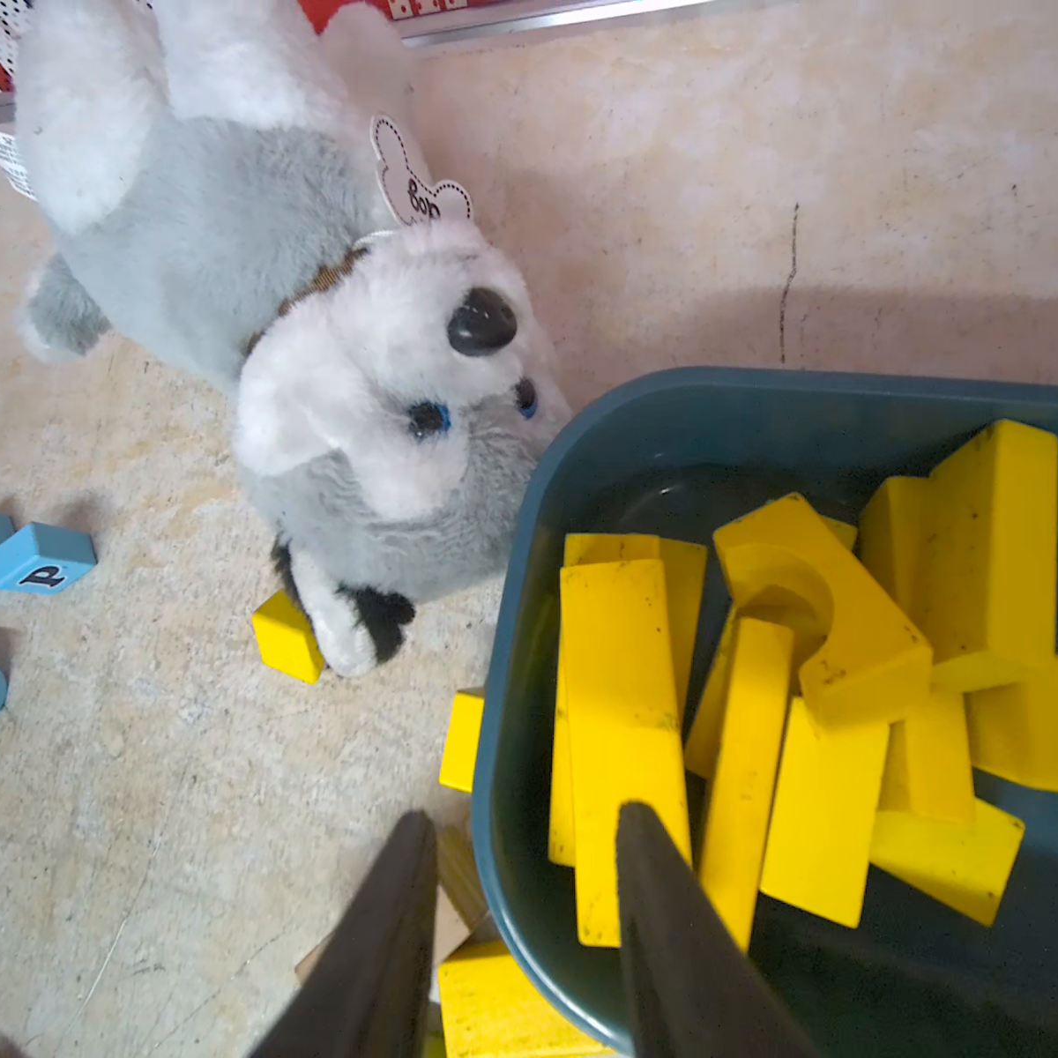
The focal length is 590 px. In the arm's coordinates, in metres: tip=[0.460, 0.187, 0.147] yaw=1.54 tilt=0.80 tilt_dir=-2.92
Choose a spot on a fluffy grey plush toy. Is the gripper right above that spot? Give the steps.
Fluffy grey plush toy: at (240, 244)
Where the gripper would land: (585, 803)
Offset right in the image: about -0.098 m
Offset up in the image: about 0.151 m
Image right, in the arm's axes = (cos(yaw), sin(yaw)) = (cos(1.54), sin(1.54)) = (0.031, 1.000)
Image up, in the arm's axes = (-sin(yaw), cos(yaw)) = (-1.000, 0.031)
Move = offset right * image right + offset up * image up = -0.098 * (0.031, 1.000) + 0.151 * (-1.000, 0.031) = (-0.154, -0.093) m
Goal = tip + move = (0.460, 0.187) + (-0.154, -0.093) = (0.306, 0.094) m
Distance to move = sqrt((-0.154)^2 + (-0.093)^2) = 0.180 m
Lined up (within 0.02 m)? 0.180 >= 0.02, so no
